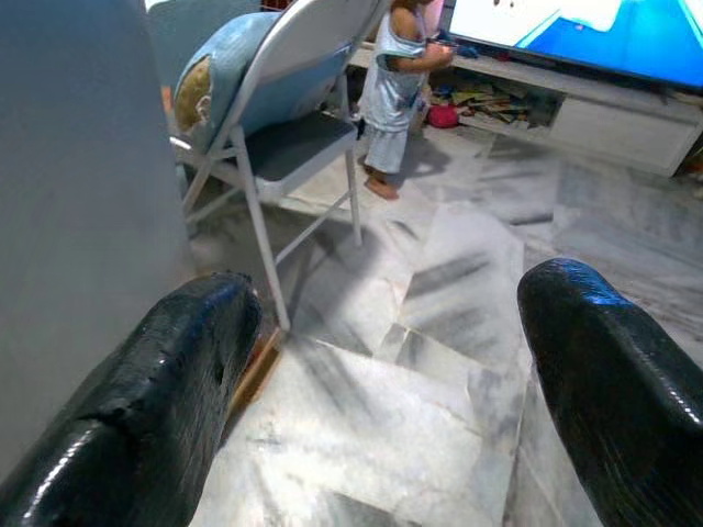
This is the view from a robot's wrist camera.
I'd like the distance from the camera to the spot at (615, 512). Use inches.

2.7 inches.

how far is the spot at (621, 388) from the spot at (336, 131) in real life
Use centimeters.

105.4 centimeters.

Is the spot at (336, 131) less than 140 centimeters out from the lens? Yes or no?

Yes.

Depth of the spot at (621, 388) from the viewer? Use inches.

2.6 inches.

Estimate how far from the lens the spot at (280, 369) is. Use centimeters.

100.8 centimeters.

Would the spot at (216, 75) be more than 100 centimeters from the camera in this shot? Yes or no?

No.

